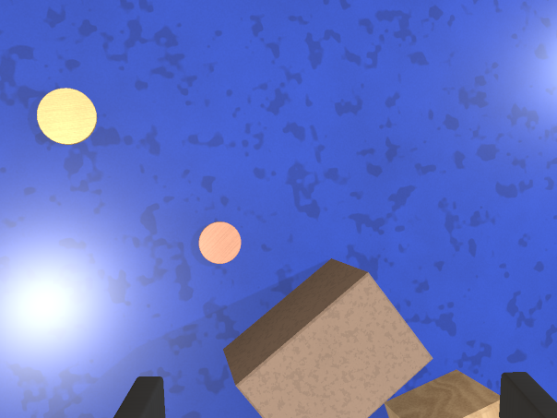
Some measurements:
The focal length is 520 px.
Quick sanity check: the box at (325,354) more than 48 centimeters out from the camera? Nope
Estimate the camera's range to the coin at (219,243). Roughly 22.8 centimeters
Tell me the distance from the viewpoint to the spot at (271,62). Roughly 23.3 centimeters
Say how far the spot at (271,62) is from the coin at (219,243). Roughly 8.4 centimeters
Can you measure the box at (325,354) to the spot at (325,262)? Roughly 5.7 centimeters
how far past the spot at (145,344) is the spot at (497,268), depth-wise Roughly 3.4 centimeters
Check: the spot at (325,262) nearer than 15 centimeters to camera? Nope
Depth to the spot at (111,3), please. Roughly 21.9 centimeters
